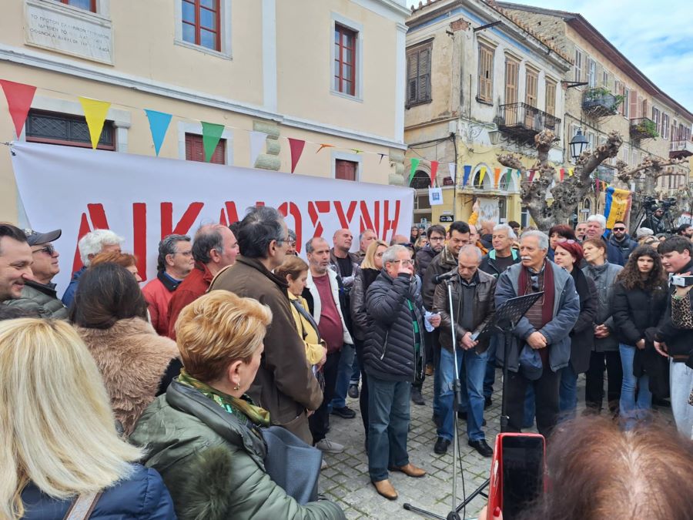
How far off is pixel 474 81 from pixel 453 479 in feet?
51.4

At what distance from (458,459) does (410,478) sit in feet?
1.77

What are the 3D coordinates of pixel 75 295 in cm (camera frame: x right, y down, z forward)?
(-115, 15, 184)

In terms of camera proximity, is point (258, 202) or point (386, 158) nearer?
point (258, 202)

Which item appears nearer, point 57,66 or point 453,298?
point 453,298

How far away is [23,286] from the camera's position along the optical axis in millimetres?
2389

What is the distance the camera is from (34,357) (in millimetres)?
993

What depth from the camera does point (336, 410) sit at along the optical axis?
444 centimetres

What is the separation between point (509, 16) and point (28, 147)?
706 inches

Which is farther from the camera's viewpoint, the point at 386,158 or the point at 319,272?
the point at 386,158

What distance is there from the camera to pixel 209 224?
3387mm

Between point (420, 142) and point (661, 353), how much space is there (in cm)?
1364

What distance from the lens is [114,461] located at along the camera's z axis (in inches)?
39.0

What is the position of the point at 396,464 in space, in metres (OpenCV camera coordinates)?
(0.38, 1.55, 3.29)

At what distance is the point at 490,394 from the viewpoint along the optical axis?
468 cm

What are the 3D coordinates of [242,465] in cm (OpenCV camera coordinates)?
(-30, 59, 125)

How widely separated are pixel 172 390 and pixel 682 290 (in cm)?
364

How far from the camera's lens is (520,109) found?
57.1ft

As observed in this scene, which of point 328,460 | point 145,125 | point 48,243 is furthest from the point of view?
point 145,125

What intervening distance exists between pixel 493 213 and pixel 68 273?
15827 millimetres

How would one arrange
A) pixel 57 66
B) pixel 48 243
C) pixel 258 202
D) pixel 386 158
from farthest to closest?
pixel 386 158
pixel 57 66
pixel 258 202
pixel 48 243

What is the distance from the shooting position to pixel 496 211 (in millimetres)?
17031

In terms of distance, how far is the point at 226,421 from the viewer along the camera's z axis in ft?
4.21
